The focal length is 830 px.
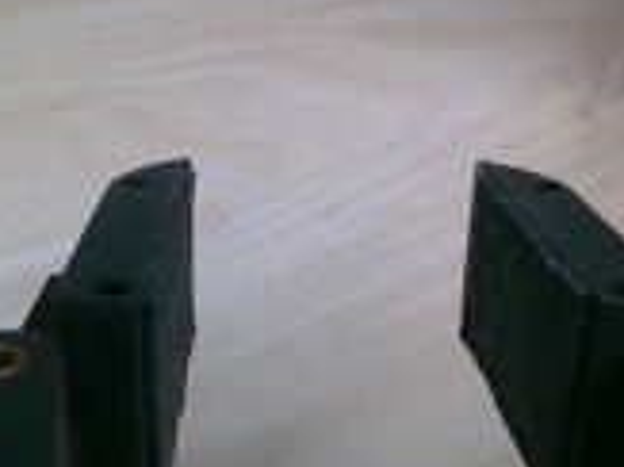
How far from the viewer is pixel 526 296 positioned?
93mm

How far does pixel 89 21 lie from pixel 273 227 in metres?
0.061

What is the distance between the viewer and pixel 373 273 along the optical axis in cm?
15.4

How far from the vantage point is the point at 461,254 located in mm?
160

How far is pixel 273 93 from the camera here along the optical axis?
17.2 cm

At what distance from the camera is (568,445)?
84 mm

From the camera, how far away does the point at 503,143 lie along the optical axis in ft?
0.581

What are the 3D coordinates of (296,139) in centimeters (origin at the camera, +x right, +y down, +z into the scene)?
(-0.3, -1.9, 16.7)

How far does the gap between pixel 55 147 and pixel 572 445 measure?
0.357 ft

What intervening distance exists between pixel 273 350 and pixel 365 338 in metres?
0.017

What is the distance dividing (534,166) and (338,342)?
0.202 ft

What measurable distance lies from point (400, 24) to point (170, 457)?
127 millimetres

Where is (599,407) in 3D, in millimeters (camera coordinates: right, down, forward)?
(28, 17, 82)

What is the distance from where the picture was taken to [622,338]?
0.262ft

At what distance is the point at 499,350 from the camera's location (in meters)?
0.102

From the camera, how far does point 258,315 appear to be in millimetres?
145

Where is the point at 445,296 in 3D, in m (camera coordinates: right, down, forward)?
(0.025, 0.012, 0.155)

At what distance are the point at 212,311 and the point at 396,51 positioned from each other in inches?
3.00
